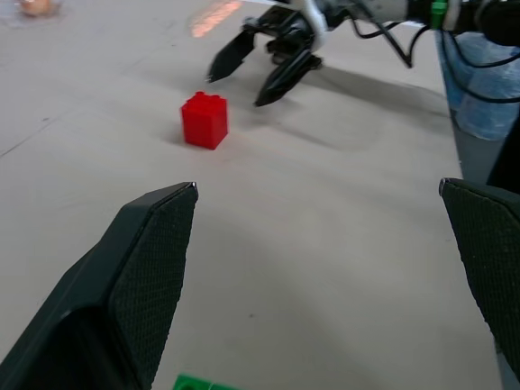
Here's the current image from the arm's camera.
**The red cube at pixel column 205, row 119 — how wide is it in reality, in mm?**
roughly 40 mm

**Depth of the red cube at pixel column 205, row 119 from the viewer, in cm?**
The depth is 30.5 cm.

